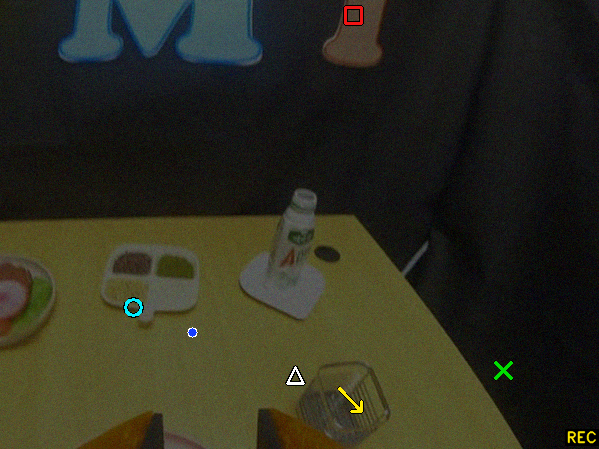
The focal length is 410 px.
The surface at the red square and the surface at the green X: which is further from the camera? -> surface at the green X
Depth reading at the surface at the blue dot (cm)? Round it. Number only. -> 57
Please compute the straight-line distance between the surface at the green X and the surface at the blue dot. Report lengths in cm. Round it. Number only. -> 83
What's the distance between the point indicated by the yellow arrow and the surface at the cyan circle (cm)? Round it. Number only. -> 38
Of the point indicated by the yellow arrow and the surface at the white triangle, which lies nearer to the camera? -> point indicated by the yellow arrow
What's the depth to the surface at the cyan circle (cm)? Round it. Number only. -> 57
